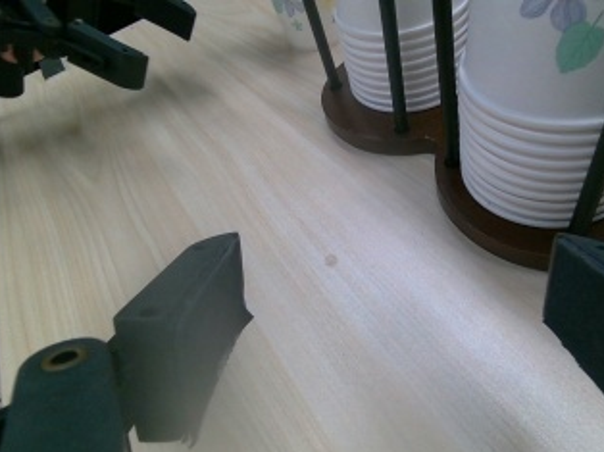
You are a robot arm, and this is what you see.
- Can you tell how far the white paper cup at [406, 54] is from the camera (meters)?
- Close to 0.20 m.
